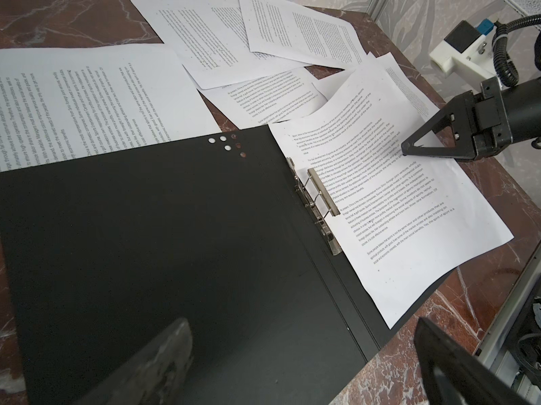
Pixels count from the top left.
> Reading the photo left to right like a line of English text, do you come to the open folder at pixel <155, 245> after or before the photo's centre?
before
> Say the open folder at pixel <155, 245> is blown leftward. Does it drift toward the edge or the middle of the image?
the edge
